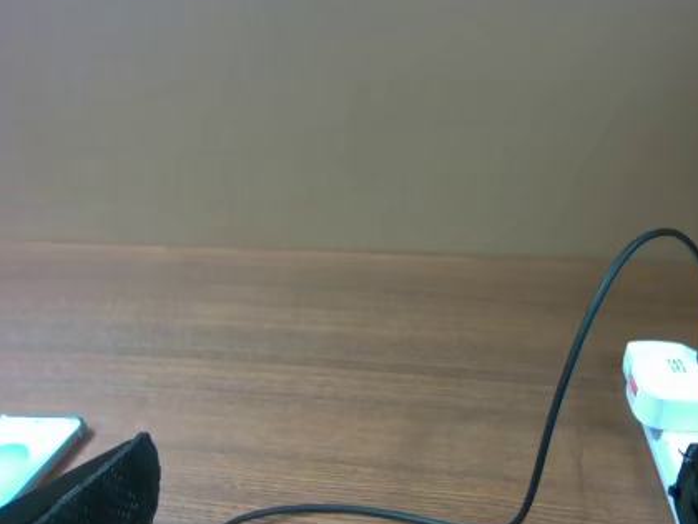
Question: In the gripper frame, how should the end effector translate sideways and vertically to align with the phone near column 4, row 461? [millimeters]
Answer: left: 263 mm, down: 178 mm

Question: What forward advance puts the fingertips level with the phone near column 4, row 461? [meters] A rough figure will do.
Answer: 0.18 m

